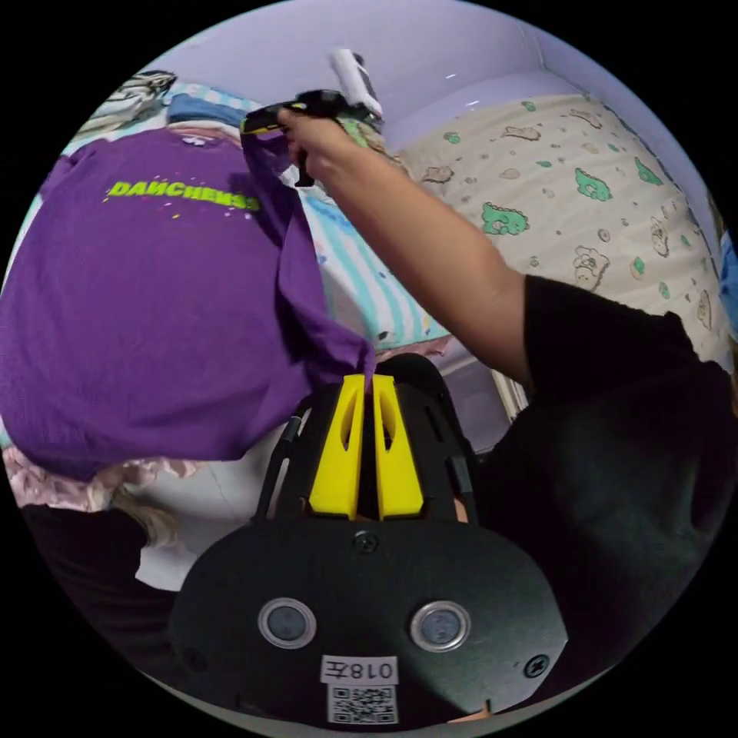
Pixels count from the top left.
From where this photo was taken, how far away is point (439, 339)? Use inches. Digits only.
44.2
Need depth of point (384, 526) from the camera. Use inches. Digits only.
2.0
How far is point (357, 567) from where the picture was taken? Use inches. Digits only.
1.6
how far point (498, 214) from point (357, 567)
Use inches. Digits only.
65.8
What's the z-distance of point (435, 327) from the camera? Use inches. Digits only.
39.6
